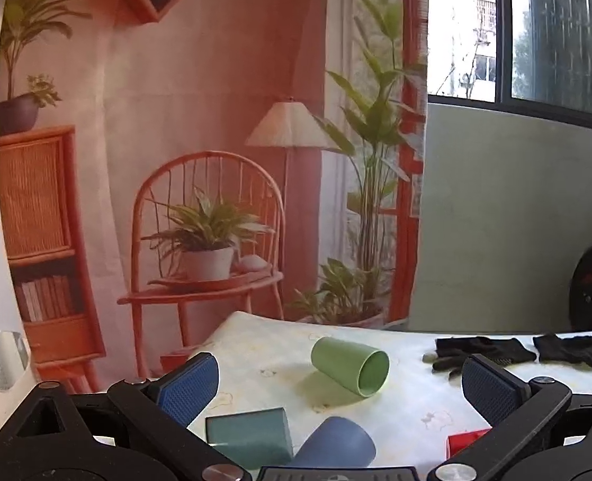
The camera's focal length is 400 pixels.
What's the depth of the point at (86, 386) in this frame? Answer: 918 millimeters
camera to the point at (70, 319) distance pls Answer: 862 millimeters
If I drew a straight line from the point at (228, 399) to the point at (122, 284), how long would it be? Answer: 540 millimeters
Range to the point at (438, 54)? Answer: 1487 millimeters
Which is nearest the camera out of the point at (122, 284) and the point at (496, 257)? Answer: The point at (122, 284)
